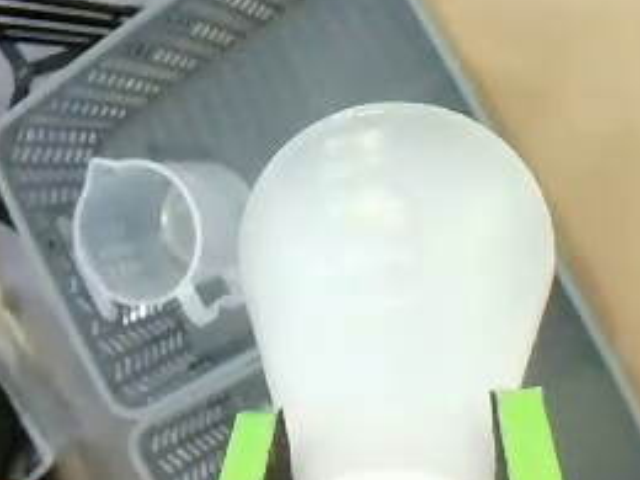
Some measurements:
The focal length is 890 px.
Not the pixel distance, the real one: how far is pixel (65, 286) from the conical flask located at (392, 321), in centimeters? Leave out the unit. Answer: 47.0
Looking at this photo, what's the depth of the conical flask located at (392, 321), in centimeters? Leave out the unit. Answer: 16.5
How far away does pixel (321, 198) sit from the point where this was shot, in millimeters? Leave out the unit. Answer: 201
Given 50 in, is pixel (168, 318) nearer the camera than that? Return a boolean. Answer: True
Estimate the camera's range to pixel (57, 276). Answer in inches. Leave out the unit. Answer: 23.4
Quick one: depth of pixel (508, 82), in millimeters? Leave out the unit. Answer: 603
